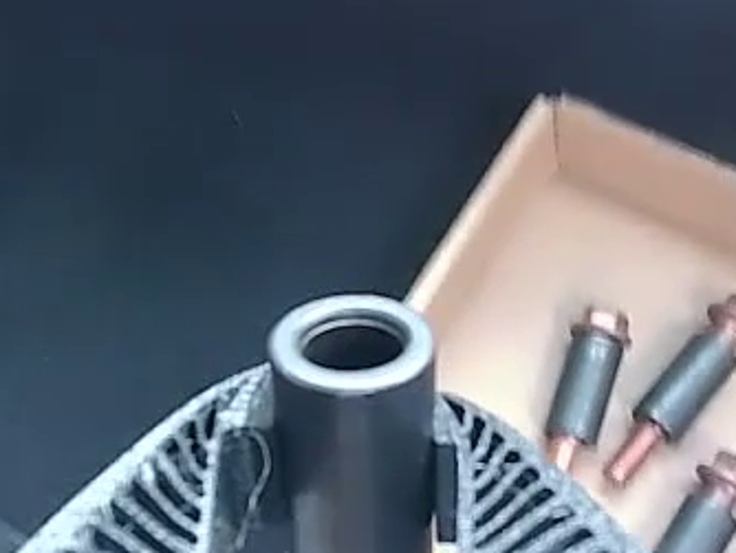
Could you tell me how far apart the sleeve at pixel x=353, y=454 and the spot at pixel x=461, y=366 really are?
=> About 22.7 centimetres apart.
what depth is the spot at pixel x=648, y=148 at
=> Maybe 33.6 centimetres.
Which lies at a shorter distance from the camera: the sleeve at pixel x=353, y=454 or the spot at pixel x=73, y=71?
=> The sleeve at pixel x=353, y=454, by the look of it.
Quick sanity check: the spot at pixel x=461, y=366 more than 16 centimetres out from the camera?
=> yes
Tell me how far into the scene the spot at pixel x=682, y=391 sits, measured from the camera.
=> It's roughly 31.4 centimetres from the lens.
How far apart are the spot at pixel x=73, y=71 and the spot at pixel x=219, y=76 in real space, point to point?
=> Around 6.3 centimetres.
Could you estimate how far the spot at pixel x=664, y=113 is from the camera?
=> The camera is 37.4 centimetres from the spot at pixel x=664, y=113.
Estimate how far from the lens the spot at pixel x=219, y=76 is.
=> I'd say 40.2 centimetres.
